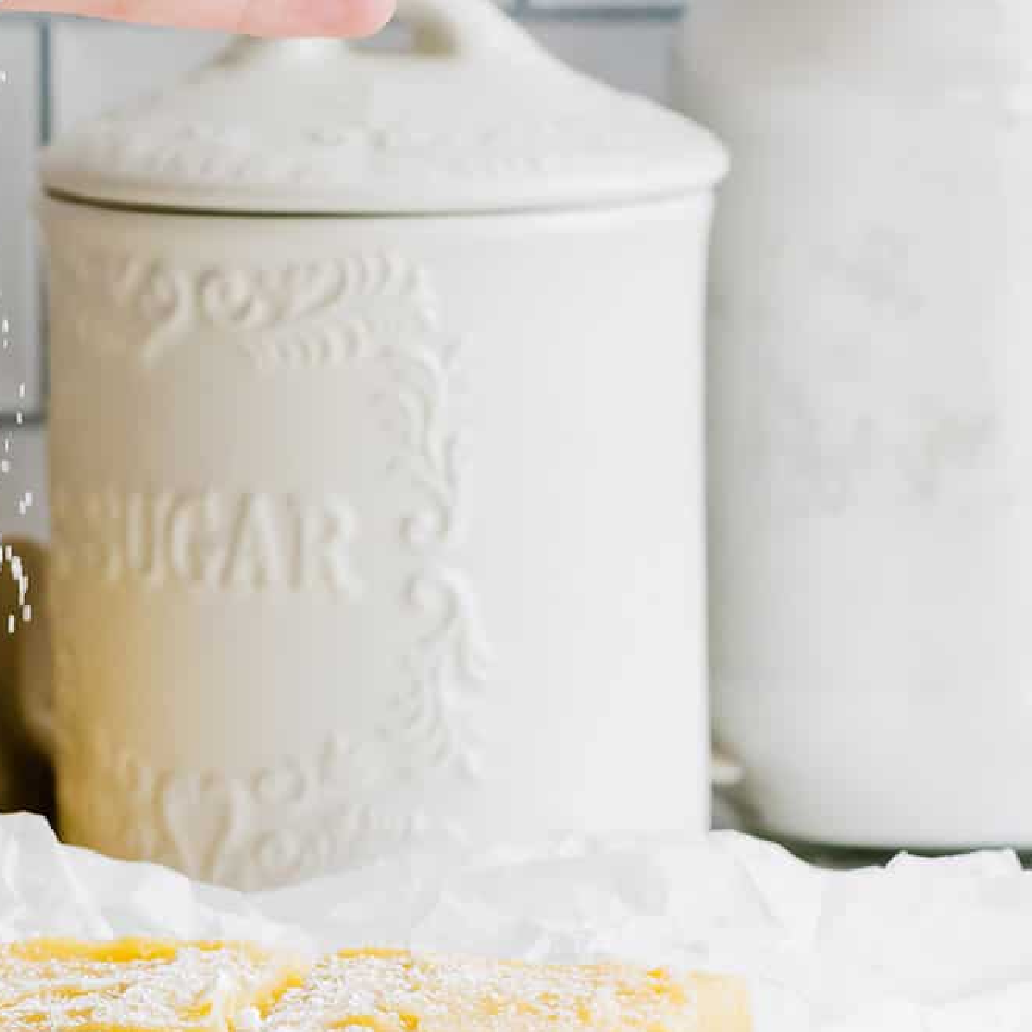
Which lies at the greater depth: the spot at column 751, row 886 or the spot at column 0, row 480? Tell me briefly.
I'd go with the spot at column 0, row 480.
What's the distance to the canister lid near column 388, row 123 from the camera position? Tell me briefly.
Maybe 81.0 centimetres.
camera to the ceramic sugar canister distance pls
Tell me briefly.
80.4 centimetres.
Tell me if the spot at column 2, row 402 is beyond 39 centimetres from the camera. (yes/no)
yes
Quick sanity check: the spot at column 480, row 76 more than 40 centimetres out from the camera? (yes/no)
yes
